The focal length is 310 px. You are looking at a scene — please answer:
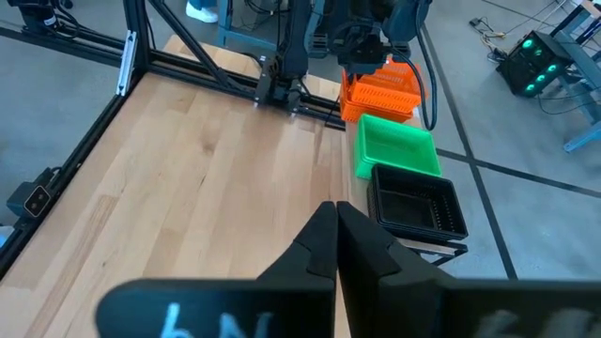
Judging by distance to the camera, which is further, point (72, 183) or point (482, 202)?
point (482, 202)

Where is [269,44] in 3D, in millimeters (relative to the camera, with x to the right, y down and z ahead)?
(-216, -886, 2184)

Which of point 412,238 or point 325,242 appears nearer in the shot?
point 325,242

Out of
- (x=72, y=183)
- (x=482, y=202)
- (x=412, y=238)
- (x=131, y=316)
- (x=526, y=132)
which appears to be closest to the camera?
(x=131, y=316)

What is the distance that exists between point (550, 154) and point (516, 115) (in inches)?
19.03

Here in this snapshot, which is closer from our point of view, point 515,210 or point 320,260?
point 320,260

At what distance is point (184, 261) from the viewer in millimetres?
552

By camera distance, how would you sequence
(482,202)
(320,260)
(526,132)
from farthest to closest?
(526,132) → (482,202) → (320,260)

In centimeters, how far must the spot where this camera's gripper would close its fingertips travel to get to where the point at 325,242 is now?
3.6

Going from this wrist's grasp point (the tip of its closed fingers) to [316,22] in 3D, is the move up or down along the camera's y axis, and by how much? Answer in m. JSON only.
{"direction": "up", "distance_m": 0.279}

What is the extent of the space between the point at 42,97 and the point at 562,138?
4.066m

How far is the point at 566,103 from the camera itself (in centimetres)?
331.9

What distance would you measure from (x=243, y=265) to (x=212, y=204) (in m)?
0.145

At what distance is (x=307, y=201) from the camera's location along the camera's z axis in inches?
27.76

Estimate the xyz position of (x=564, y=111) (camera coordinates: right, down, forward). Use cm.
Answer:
(285.4, -59.5, 320.6)

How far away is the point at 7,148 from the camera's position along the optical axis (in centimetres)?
137.1

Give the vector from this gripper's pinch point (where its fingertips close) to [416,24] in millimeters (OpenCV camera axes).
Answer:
(160, -226, 329)

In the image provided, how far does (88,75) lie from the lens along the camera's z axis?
1.758m

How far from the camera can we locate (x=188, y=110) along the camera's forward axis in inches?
30.12

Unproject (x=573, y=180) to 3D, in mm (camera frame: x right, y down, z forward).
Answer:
(2268, 118, 2470)

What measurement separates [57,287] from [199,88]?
545mm

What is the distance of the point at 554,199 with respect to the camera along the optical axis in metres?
2.255

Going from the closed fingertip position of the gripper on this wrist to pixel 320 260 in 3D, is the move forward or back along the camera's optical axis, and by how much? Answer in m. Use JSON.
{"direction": "back", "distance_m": 0.044}

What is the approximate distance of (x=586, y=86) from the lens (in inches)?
123.27

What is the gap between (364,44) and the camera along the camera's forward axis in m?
0.522

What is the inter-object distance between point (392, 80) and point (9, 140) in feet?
5.671
